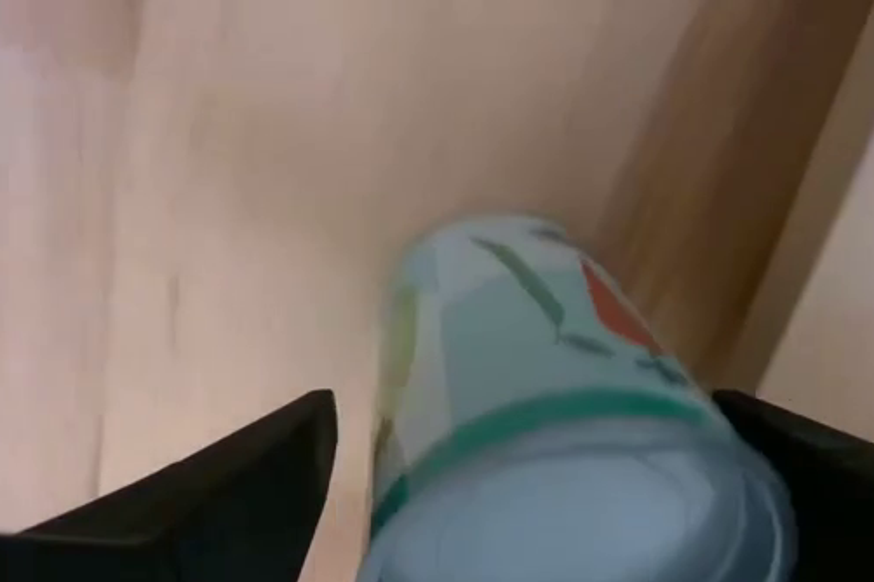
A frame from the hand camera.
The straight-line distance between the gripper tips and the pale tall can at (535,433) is 0.033 metres.
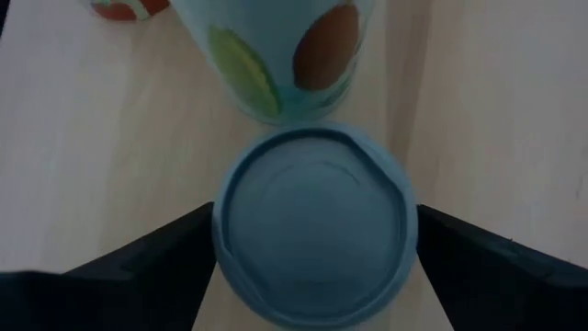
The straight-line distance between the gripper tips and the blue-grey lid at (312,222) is 0.018 metres.
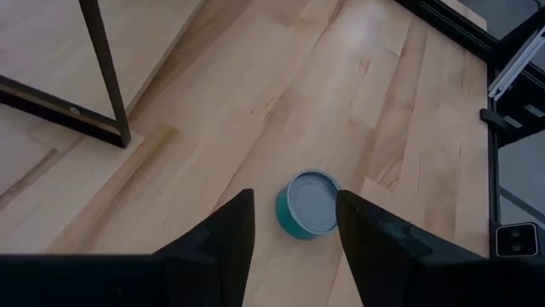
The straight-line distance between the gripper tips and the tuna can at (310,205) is 0.169 metres.
